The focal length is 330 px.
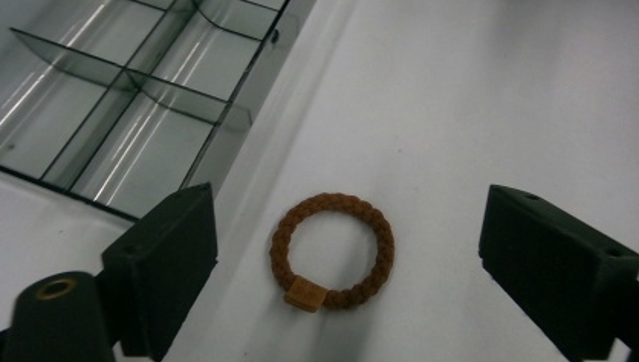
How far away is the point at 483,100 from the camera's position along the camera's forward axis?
0.19 meters

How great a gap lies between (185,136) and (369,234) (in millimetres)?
102

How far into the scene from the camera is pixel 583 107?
0.19 m

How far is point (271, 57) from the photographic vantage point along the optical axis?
0.16 meters

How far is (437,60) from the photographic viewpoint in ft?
0.64

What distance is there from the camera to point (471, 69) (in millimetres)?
195

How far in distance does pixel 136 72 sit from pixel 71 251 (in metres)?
0.08

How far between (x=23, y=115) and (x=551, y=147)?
274 millimetres

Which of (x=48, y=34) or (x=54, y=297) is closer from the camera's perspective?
(x=54, y=297)

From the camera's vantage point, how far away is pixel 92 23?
0.19 metres

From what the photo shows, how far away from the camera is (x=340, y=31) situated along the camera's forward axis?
199 mm

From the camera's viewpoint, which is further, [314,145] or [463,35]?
[463,35]

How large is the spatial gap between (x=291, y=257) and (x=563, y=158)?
15.3cm

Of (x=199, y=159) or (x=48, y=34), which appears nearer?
(x=199, y=159)

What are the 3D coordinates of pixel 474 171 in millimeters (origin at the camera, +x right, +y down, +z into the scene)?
(80, -5, 170)

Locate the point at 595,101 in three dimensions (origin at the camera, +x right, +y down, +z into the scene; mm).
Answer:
(161, -46, 192)

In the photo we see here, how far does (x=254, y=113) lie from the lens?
6.30 inches

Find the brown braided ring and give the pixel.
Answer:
[332,251]
